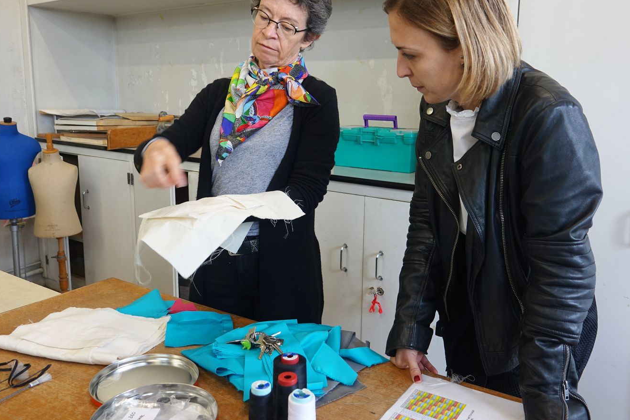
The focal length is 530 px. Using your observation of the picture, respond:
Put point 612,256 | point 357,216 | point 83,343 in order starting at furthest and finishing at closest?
point 357,216, point 612,256, point 83,343

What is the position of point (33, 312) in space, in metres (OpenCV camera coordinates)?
(-0.65, 0.24, 1.25)

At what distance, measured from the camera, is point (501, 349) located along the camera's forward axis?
3.29ft

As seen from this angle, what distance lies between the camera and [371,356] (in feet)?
3.38

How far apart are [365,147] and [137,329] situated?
52.4 inches

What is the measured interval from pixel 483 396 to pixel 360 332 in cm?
125

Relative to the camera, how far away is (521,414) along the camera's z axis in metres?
0.86

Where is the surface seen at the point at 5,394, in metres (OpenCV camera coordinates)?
(-0.52, 0.31, 0.92)

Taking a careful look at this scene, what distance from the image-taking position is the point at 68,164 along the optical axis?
2.99 meters

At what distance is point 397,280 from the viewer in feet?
6.56

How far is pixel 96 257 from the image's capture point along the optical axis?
10.8 feet

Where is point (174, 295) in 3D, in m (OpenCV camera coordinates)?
(-0.74, 0.45, 2.83)

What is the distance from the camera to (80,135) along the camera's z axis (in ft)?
10.4

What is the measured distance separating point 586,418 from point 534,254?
261mm

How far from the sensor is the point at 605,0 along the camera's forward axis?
1.40 m

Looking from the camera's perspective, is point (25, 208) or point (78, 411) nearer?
point (78, 411)

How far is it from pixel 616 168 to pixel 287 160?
929 millimetres

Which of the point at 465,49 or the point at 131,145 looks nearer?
the point at 465,49

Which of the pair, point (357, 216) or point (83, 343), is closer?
point (83, 343)

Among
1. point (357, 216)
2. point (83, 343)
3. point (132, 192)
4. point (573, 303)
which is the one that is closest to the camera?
point (573, 303)

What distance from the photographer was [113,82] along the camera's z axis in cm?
373

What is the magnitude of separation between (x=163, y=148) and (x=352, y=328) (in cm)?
125

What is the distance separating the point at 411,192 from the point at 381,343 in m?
0.63
